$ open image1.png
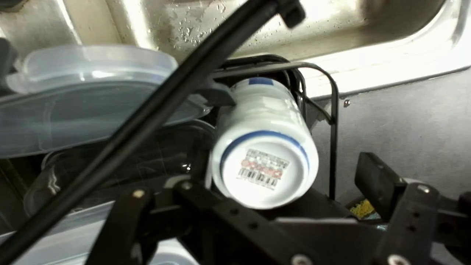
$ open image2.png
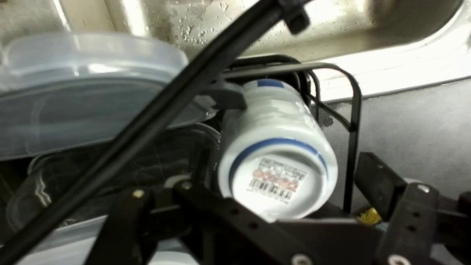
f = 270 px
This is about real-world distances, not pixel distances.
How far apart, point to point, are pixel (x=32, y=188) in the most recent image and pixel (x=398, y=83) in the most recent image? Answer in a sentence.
That's roughly 36.2 centimetres.
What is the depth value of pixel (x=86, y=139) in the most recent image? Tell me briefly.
Somewhere near 21.2 centimetres.
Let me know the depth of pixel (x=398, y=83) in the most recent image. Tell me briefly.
Close to 27.3 centimetres.
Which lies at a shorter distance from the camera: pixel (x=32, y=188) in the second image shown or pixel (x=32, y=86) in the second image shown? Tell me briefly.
Going with pixel (x=32, y=86) in the second image shown.
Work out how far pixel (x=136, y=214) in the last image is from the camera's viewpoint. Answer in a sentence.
Pixel (x=136, y=214) in the last image sits about 9.5 centimetres away.
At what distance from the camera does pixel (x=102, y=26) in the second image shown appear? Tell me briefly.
Roughly 33.4 centimetres from the viewpoint.
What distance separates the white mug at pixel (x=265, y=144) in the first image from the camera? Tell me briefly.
About 16.5 centimetres from the camera.
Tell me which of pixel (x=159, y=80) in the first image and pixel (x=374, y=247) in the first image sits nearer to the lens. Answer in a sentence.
Pixel (x=374, y=247) in the first image is the nearer one.
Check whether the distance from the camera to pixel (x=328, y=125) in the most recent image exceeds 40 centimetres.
No.
